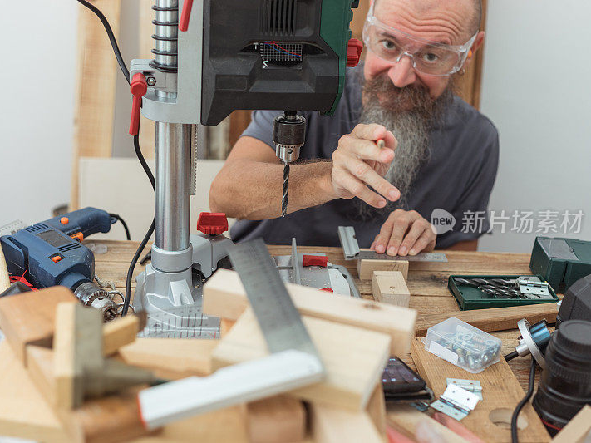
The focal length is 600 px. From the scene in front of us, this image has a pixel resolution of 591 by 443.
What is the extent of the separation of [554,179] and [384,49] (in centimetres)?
148

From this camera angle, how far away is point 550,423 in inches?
32.8

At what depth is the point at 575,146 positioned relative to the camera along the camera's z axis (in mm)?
2733

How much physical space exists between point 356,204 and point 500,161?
1241 millimetres

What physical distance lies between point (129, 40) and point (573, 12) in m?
1.85

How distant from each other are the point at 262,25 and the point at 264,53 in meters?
0.05

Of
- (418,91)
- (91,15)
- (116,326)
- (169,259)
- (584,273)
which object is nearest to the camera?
(116,326)

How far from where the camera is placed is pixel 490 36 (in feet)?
8.52

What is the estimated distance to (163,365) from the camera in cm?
64

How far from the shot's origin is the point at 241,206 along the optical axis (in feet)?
5.27

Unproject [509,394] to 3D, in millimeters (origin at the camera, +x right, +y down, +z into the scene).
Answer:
(316, 255, 894)

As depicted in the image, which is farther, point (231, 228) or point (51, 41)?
point (51, 41)

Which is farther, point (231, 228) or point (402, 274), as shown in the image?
point (231, 228)

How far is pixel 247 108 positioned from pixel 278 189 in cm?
68

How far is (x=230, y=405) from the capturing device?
1.73 ft

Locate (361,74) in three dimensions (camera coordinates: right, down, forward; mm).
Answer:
(208, -462, 1893)

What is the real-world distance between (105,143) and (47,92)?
1.18ft

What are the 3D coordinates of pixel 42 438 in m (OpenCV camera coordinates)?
(-0.24, 0.20, 0.56)

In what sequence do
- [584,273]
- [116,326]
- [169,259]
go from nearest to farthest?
[116,326], [169,259], [584,273]

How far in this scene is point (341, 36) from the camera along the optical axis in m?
0.88

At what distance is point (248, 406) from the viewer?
0.56 m

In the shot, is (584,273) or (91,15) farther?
(91,15)

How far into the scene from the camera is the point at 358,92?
75.1 inches
